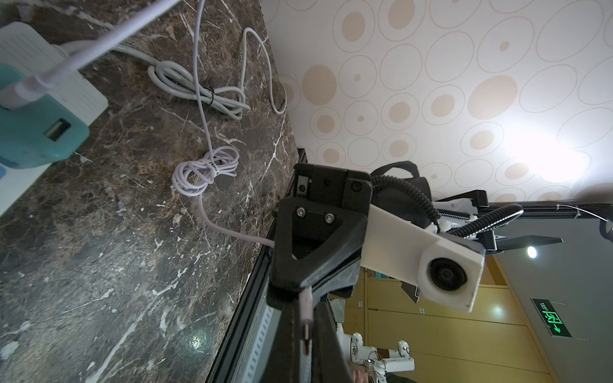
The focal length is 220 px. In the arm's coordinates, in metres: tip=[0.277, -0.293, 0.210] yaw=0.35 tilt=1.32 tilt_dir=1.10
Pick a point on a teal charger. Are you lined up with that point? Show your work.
Teal charger: at (52, 134)
Going straight down, the gripper lands at: (269, 309)
Gap right in the image: about -0.047 m
Gap up in the image: about 0.081 m
Image right, in the arm's axes = (cos(yaw), sin(yaw)) = (cos(0.35), sin(0.35)) = (0.939, 0.343)
Image up, in the arm's axes = (-sin(yaw), cos(yaw)) = (-0.343, 0.939)
Move = gap right * image right + gap up * image up = -0.047 * (0.939, 0.343) + 0.081 * (-0.343, 0.939) = (-0.072, 0.060) m
Target = tip + move = (0.277, -0.293) + (-0.072, 0.060) = (0.205, -0.233) m
Distance to move = sqrt((-0.072)^2 + 0.060^2) = 0.094 m
Lined up (within 0.02 m)? 0.094 >= 0.02, so no
